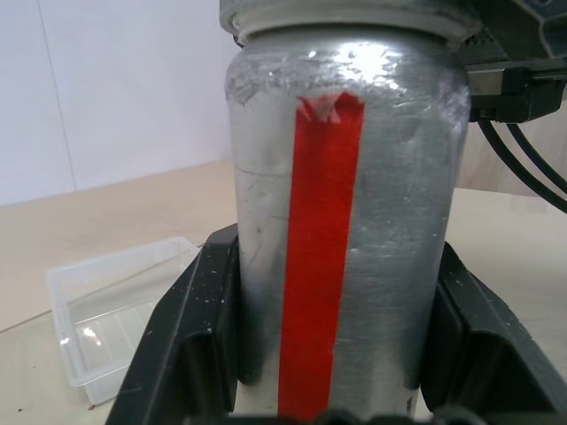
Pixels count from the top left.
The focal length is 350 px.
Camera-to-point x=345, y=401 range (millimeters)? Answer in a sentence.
Along the camera's viewing axis, point x=345, y=401 is 65 mm out.
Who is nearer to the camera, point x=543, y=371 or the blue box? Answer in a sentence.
This image doesn't seem to have a blue box in it.
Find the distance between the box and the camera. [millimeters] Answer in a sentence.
Looking through the camera, the box is about 270 mm away.
